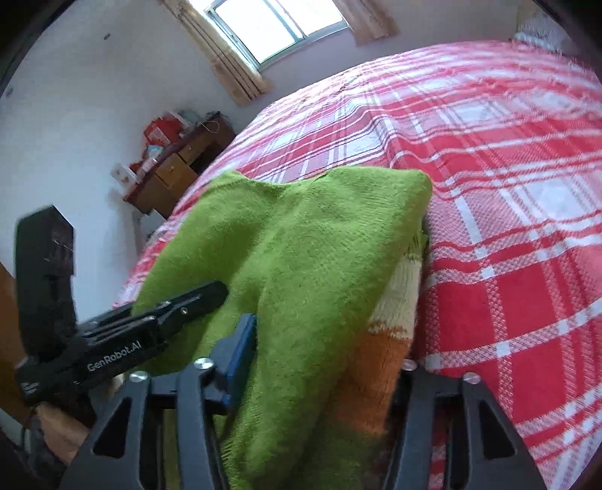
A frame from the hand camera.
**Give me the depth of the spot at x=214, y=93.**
Around 1712 millimetres.

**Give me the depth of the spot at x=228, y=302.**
Around 151 millimetres.

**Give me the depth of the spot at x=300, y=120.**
Around 467 millimetres.

